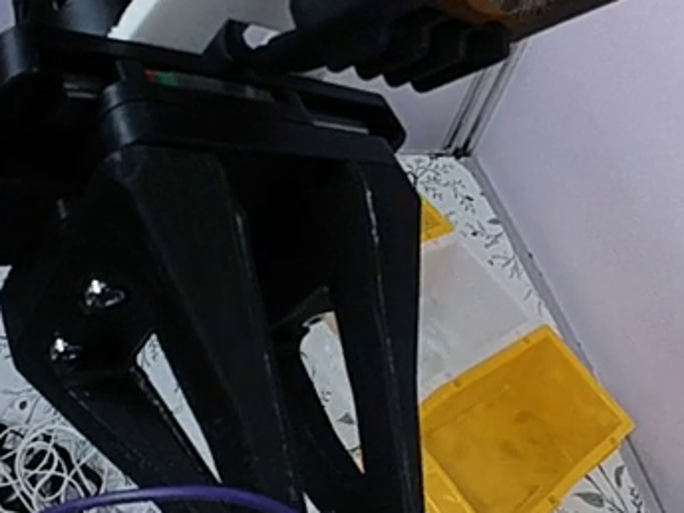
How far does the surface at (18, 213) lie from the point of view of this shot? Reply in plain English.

11.6 cm or so.

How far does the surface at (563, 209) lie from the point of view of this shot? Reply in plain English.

73.4 cm or so.

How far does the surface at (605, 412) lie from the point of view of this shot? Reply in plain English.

52.6 cm or so.

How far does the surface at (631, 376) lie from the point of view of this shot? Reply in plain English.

63.5 cm or so.

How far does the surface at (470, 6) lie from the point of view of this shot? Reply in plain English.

9.5 cm or so.

